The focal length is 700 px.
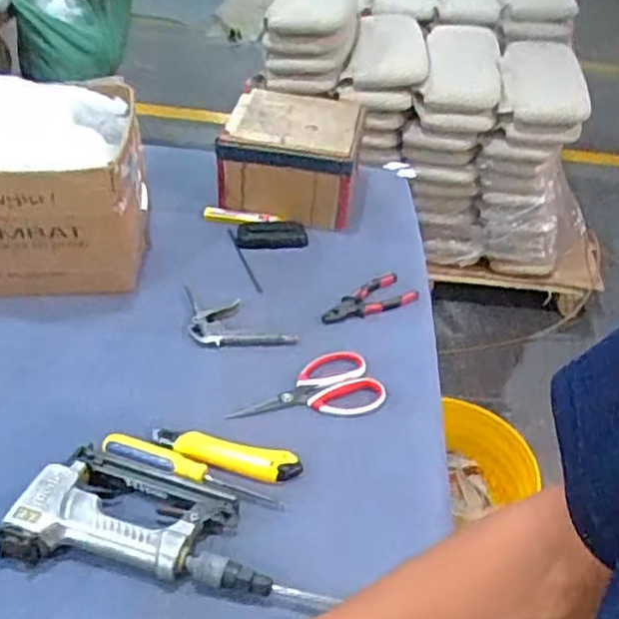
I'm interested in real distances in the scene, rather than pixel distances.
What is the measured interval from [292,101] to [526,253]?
117.3 cm

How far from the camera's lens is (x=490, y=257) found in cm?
213.2

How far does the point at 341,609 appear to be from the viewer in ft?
1.33

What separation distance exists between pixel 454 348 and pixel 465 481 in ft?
2.40

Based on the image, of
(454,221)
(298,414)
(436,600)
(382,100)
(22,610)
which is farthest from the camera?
(454,221)

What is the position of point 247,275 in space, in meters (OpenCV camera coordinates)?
(-0.093, -0.051, 1.040)

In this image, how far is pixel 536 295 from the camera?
2218mm

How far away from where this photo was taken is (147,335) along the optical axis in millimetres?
894

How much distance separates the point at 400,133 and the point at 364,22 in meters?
0.34

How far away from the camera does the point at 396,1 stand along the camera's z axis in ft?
6.83

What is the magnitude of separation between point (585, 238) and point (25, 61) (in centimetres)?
207.5

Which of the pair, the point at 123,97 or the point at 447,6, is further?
the point at 447,6

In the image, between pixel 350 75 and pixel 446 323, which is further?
pixel 446 323

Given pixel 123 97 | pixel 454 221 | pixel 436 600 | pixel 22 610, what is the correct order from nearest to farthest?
pixel 436 600
pixel 22 610
pixel 123 97
pixel 454 221

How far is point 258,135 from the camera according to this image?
43.13 inches

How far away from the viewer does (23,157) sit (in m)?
1.14

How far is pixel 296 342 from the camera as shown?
0.92 m

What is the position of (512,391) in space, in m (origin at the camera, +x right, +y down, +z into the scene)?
(0.574, 0.233, 1.968)

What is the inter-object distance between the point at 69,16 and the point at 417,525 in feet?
7.69

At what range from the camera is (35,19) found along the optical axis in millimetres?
2336

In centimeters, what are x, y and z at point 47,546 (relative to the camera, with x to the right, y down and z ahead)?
(-24.4, 22.0, 64.3)

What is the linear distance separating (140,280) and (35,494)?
0.37 metres

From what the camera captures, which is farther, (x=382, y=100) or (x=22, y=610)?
(x=382, y=100)
